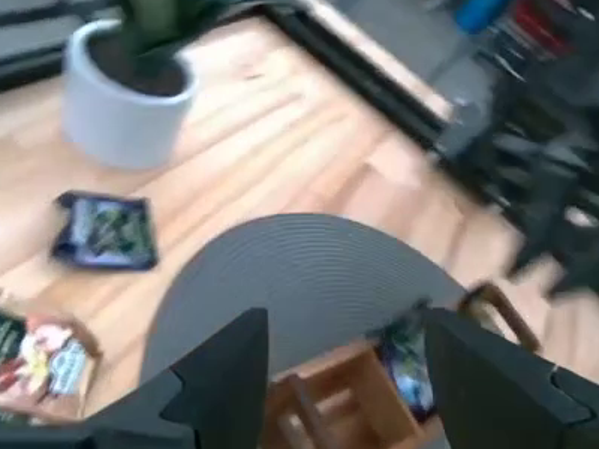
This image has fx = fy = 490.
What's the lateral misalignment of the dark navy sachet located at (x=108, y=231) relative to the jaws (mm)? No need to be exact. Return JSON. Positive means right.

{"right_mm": -154}

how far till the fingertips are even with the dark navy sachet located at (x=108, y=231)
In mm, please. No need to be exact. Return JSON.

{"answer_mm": 238}

